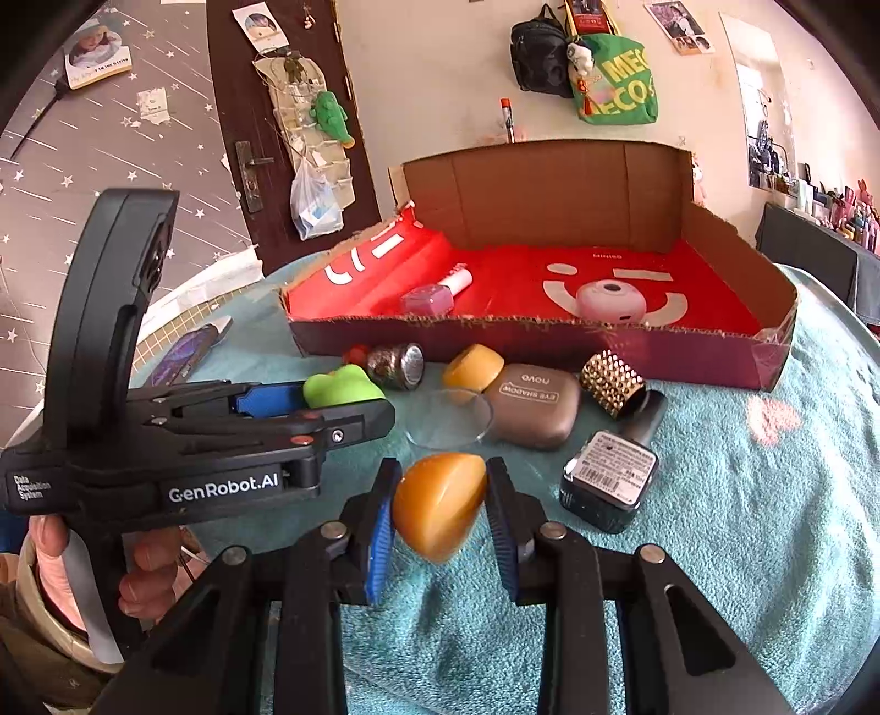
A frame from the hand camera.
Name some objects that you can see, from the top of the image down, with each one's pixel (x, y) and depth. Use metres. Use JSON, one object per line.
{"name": "cardboard box", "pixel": [524, 215], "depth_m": 0.369}
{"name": "pink nail polish bottle", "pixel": [436, 300], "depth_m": 0.267}
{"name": "gold studded cap", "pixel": [619, 390], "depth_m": 0.147}
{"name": "brown eye shadow case", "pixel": [534, 407], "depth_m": 0.153}

